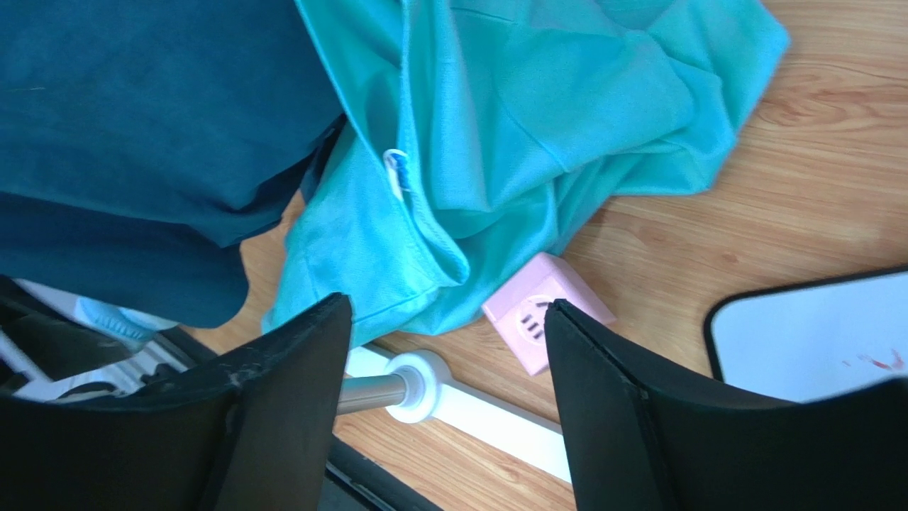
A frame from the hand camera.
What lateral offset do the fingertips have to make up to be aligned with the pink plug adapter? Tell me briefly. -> Close to 6.4 cm to the right.
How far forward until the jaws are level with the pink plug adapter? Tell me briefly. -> Estimated 9.2 cm.
